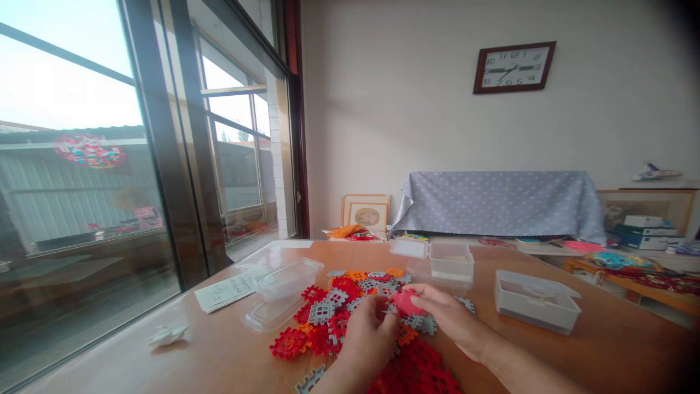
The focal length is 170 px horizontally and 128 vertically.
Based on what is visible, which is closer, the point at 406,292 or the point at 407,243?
the point at 406,292

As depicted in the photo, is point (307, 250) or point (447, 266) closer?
point (447, 266)

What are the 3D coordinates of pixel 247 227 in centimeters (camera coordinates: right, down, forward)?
(-122.3, 38.9, 204.0)

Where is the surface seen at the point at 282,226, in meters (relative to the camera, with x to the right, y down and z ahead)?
(-0.705, 0.329, 1.766)

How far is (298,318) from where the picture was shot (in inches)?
15.78

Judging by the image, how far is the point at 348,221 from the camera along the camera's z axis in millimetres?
1827

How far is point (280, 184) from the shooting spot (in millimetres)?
1692

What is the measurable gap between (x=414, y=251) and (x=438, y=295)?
0.209 m

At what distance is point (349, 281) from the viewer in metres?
0.526

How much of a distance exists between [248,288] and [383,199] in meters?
1.435

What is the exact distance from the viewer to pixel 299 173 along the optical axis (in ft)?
5.111

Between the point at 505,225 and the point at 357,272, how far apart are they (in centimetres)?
160.5

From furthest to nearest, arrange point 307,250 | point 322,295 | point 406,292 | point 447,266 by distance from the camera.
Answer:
point 307,250 → point 447,266 → point 322,295 → point 406,292

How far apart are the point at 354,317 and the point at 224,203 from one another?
10.218 ft

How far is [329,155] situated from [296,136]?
1.100 ft

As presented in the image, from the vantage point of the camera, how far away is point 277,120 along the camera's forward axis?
1479mm

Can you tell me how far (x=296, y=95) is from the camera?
1.363 meters

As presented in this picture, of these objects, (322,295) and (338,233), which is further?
(338,233)

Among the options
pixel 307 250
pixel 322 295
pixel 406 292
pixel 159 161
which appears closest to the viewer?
pixel 406 292

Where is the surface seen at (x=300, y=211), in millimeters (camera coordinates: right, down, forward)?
(-483, 115, 1636)

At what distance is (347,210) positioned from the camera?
184.9cm

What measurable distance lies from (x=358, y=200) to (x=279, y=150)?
3.133 feet

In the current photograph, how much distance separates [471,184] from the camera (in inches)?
57.07
